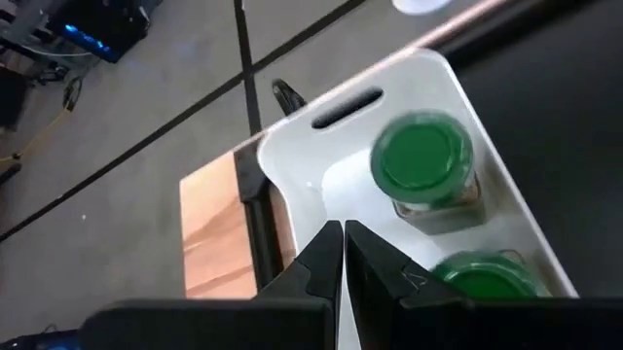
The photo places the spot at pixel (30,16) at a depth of 7.7 ft.
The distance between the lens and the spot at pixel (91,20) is 8.2 ft.
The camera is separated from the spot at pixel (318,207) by 0.9 ft.
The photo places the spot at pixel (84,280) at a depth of 7.1 ft.
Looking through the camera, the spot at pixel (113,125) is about 8.4 ft away.
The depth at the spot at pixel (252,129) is 5.5 ft.
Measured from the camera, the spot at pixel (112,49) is 9.0 ft away.
